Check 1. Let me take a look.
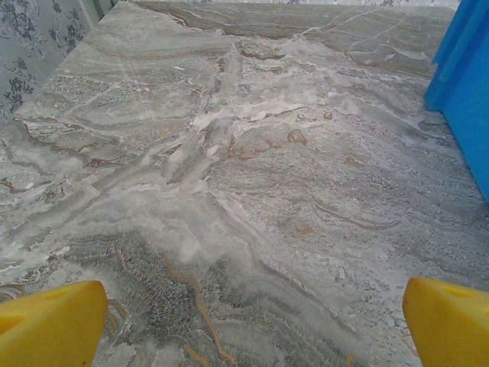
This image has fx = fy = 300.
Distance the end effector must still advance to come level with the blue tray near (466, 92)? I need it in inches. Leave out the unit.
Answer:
5.1
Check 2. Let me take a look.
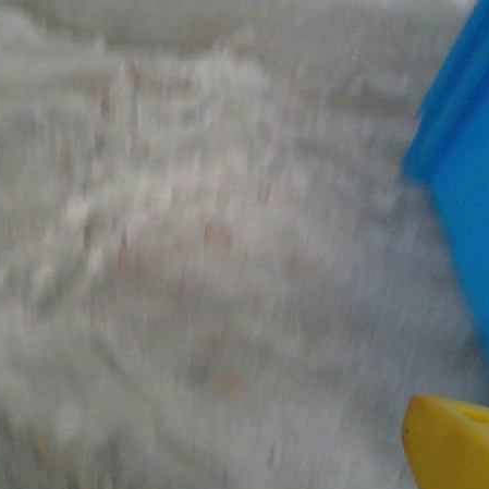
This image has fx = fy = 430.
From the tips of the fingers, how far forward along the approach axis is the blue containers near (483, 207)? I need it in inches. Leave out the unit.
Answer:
3.7
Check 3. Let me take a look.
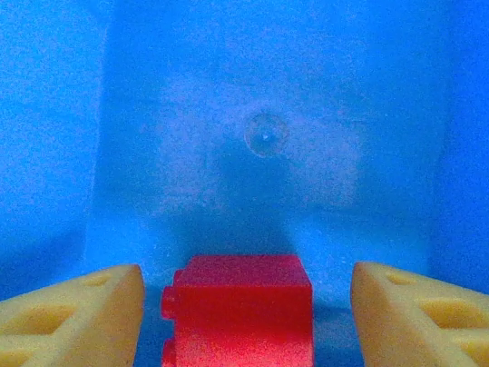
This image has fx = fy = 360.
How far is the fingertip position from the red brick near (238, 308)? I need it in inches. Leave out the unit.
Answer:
0.4
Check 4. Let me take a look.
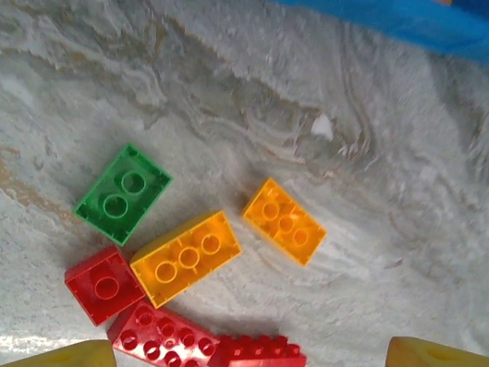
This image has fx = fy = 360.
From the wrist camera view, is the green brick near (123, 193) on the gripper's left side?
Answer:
Yes.
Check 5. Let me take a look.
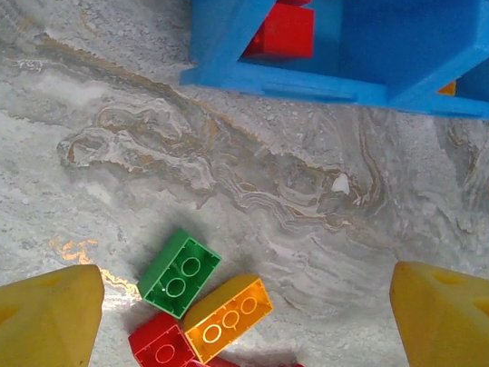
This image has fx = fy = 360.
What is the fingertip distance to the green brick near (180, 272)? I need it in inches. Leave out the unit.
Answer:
6.0
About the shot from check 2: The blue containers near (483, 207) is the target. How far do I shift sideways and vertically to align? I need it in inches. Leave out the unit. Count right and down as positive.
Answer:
[4.6, -0.7]
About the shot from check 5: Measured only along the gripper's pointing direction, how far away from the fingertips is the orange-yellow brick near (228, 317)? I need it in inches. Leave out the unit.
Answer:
4.4
